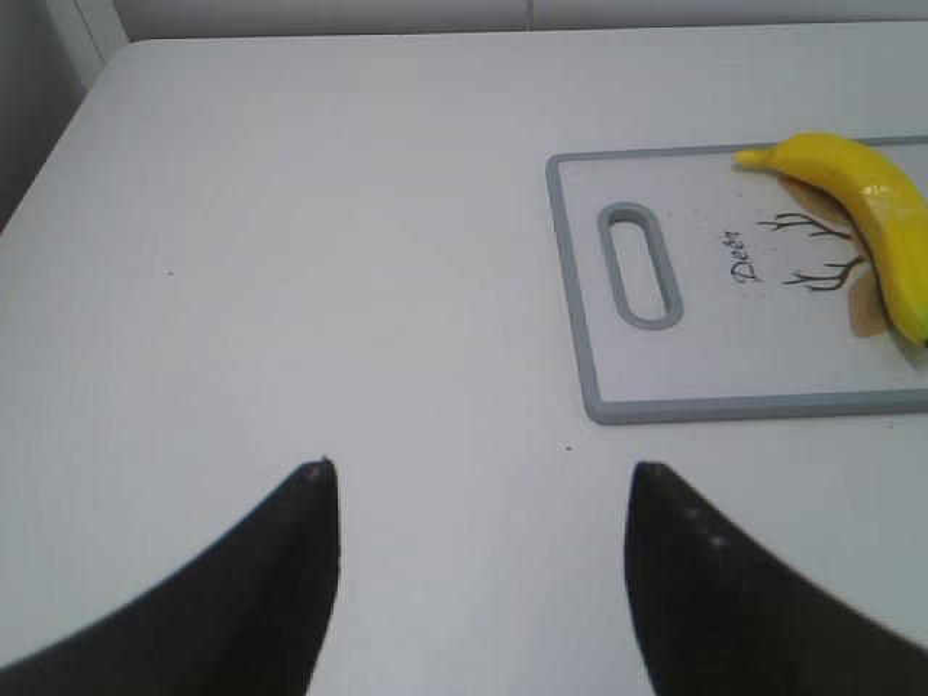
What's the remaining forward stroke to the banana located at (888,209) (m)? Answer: Roughly 0.328 m.
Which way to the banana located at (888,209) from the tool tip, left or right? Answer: Right, that's it.
